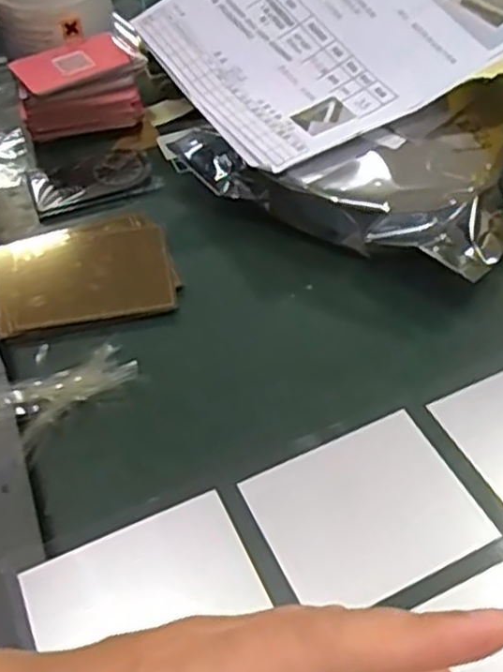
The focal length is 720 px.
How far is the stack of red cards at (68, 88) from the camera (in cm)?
57.3
